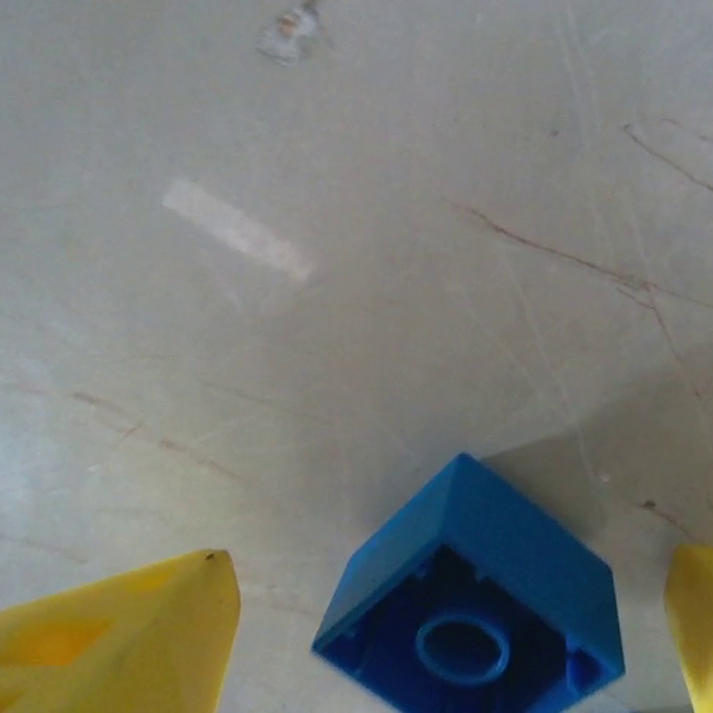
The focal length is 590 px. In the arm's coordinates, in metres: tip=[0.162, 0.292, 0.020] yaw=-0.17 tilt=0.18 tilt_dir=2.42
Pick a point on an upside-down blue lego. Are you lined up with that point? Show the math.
Upside-down blue lego: pixel (477, 594)
Where the gripper would land: (449, 578)
Error right in the picture ≈ 0.005 m
Error up in the picture ≈ 0.006 m (as if seen from straight overhead; perspective puts the point's pixel below the landing spot)
Picture right, in the arm's axes = (cos(yaw), sin(yaw)) = (cos(-0.17), sin(-0.17)) = (0.986, -0.169)
Picture up, in the arm's axes = (-sin(yaw), cos(yaw)) = (0.169, 0.986)
Move = error right × picture right + error up × picture up = 0.005 × (0.986, -0.169) + 0.006 × (0.169, 0.986) = (0.006, 0.005) m
New position = tip + move = (0.162, 0.292) + (0.006, 0.005) = (0.168, 0.297) m
Length of the move = √(0.006² + 0.005²) = 0.008 m
Lined up (within 0.02 m)? 0.008 < 0.02, so yes
